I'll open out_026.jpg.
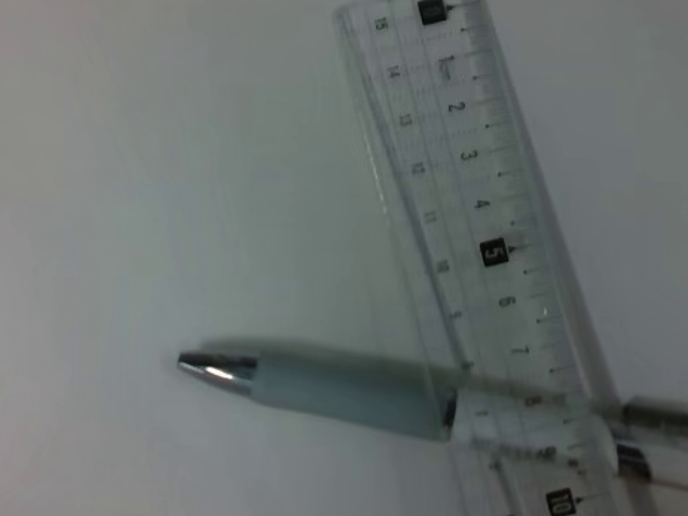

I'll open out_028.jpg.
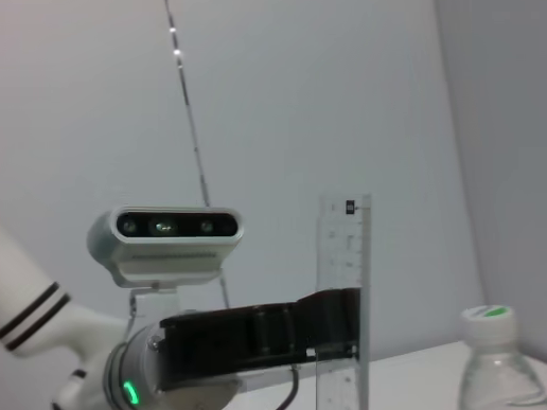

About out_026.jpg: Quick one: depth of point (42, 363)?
Around 187 mm.
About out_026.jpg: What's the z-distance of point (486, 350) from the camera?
Around 183 mm.
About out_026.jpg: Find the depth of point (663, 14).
Around 178 mm.
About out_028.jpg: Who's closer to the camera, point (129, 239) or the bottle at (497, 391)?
The bottle at (497, 391).
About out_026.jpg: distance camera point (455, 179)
Around 181 mm.
